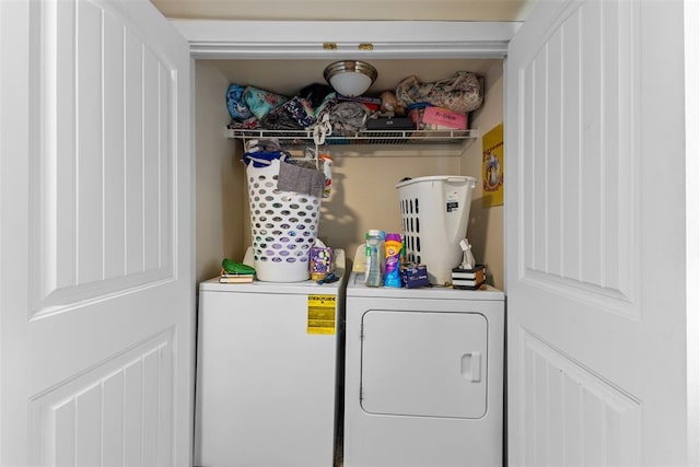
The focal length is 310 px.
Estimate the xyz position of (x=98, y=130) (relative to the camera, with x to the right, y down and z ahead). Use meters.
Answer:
(-0.66, -0.27, 0.80)

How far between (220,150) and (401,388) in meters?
1.52

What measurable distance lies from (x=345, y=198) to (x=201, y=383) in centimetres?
131

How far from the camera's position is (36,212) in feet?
2.15

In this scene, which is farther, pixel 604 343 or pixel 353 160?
pixel 353 160

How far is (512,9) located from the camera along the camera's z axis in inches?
46.6

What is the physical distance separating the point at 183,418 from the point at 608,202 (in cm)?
157

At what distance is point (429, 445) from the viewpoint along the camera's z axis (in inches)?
50.6

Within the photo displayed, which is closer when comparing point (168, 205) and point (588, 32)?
point (588, 32)

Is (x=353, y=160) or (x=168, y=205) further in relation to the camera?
(x=353, y=160)

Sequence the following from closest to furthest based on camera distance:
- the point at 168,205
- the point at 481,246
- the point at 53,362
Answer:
the point at 53,362
the point at 168,205
the point at 481,246

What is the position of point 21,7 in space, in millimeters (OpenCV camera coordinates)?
(-650, -448, 606)

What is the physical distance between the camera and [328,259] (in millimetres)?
1457

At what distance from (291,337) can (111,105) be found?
1.02m

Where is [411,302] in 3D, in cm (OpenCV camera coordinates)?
(26, 29, 129)

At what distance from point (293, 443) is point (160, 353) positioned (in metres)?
0.69

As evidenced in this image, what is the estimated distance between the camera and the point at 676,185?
53cm

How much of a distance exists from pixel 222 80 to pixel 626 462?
7.04 feet

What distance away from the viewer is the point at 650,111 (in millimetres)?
584

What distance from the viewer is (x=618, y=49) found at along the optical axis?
0.66 meters

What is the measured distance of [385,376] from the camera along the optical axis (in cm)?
130

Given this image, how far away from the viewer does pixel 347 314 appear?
1.31m

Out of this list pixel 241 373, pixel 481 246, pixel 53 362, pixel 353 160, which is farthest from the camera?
pixel 353 160
